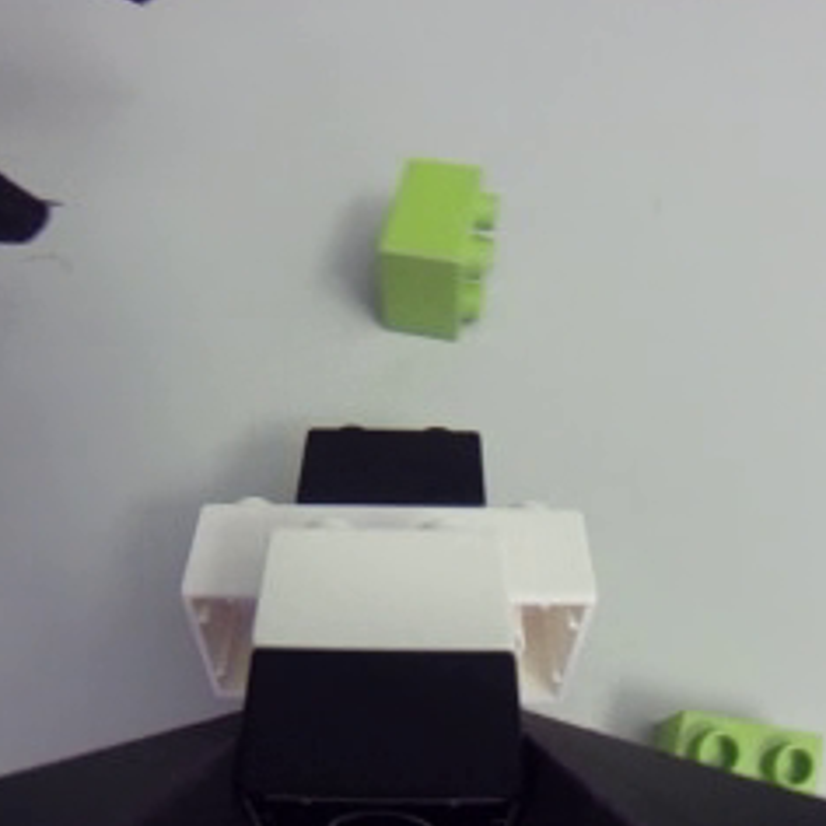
**Let's figure out how wide the light green brick located at 435,246 is.**
2.5 cm wide.

